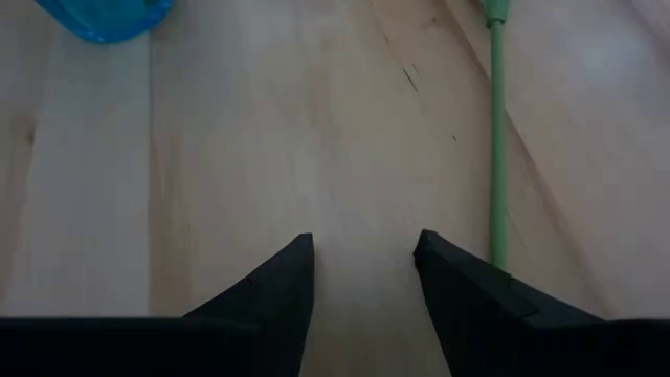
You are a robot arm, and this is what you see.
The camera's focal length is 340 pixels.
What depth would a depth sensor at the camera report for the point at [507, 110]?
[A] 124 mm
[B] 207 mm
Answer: A
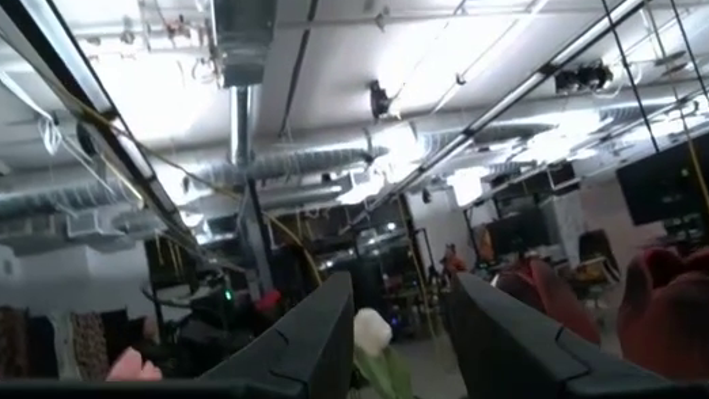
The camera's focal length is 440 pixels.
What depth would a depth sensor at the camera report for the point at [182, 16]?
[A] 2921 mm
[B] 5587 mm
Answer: A
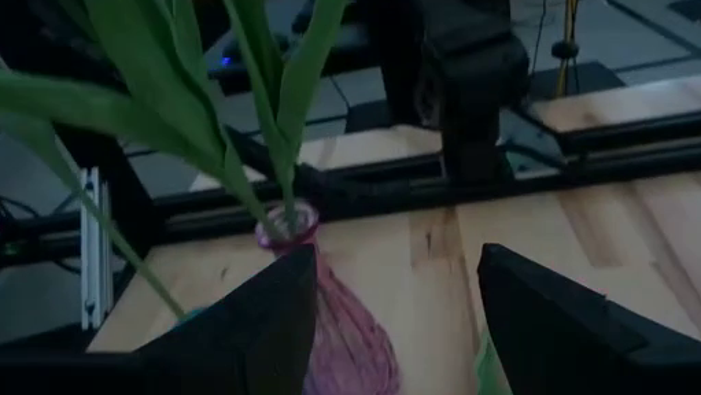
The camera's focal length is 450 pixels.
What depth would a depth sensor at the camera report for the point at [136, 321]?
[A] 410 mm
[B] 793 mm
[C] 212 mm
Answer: A
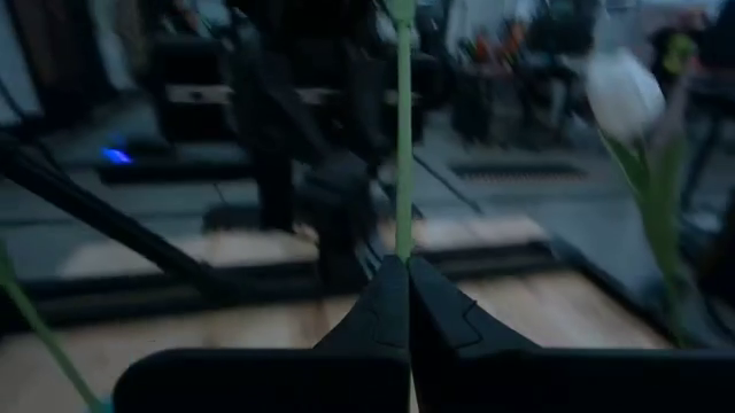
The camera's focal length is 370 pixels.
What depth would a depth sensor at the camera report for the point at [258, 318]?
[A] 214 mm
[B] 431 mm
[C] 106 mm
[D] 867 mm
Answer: B
